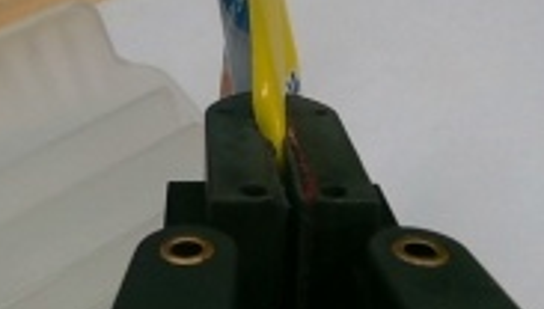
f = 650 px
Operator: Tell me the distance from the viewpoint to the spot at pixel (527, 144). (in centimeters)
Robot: 32.5
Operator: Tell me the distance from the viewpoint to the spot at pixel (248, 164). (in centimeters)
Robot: 8.9
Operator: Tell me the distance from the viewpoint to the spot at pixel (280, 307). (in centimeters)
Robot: 8.6
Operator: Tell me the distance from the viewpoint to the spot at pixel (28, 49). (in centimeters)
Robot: 25.6
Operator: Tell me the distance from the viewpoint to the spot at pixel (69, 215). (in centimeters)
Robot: 27.1
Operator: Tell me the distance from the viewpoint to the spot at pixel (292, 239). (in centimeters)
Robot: 8.6
